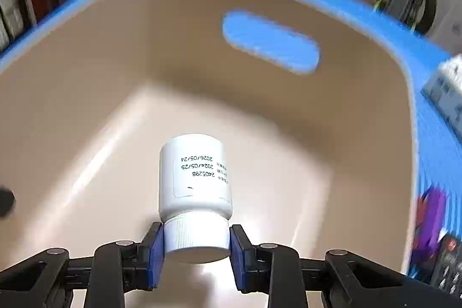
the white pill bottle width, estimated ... 1.2 inches
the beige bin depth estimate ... 8.4 inches
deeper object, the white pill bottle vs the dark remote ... the dark remote
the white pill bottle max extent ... 2.3 inches
